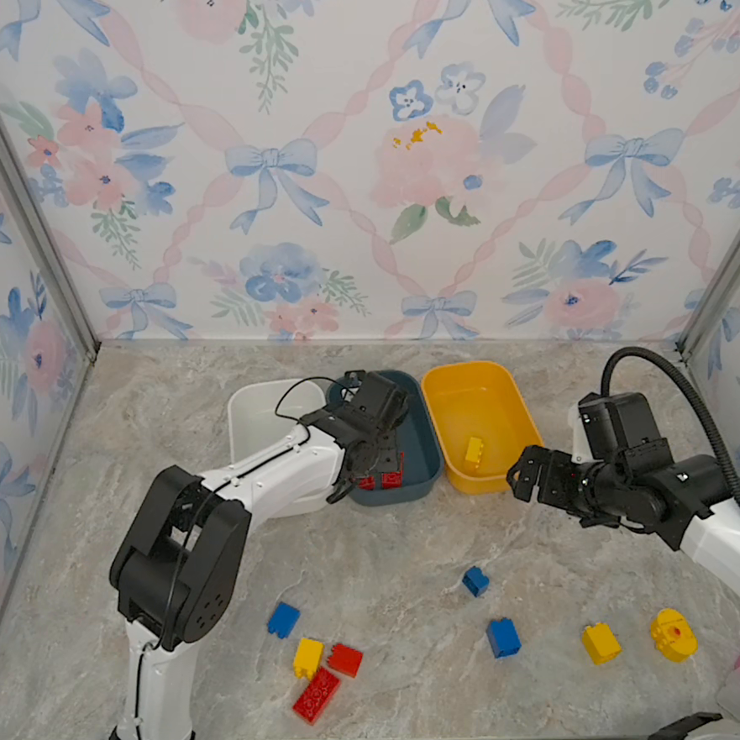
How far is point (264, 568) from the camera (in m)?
0.940
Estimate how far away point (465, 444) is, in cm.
104.3
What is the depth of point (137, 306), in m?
1.201
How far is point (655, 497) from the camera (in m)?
0.563
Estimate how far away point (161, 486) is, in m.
0.539
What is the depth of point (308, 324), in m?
1.236
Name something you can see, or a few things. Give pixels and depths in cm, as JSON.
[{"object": "small blue lego brick", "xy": [474, 578], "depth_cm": 89.8}, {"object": "yellow lego brick", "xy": [600, 640], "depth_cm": 84.6}, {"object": "blue lego brick", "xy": [502, 637], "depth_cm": 85.3}, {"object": "yellow lego duck piece", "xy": [668, 627], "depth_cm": 85.3}]
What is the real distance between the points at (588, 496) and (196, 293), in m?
0.804
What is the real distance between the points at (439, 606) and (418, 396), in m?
0.346
